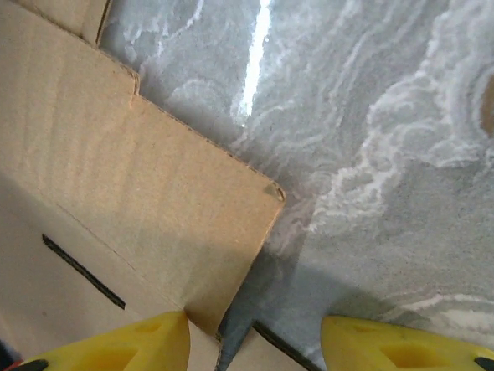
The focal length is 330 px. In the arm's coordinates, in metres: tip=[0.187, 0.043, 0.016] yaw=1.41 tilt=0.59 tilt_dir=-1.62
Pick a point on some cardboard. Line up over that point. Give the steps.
Cardboard: at (142, 205)
Going straight down, the gripper lands at: (271, 311)
Error right in the picture: about -0.040 m
Error up in the picture: about 0.029 m
Picture right, in the arm's axes = (cos(yaw), sin(yaw)) = (cos(1.41), sin(1.41)) = (0.160, 0.987)
Picture up, in the arm's axes = (-sin(yaw), cos(yaw)) = (-0.987, 0.160)
Move = error right * picture right + error up * picture up = -0.040 * (0.160, 0.987) + 0.029 * (-0.987, 0.160) = (-0.035, -0.035) m
Goal = tip + move = (0.187, 0.043) + (-0.035, -0.035) = (0.152, 0.008) m
Length of the move = sqrt((-0.035)^2 + (-0.035)^2) = 0.049 m
Lined up to begin with (within 0.02 m)? 0.049 >= 0.02, so no
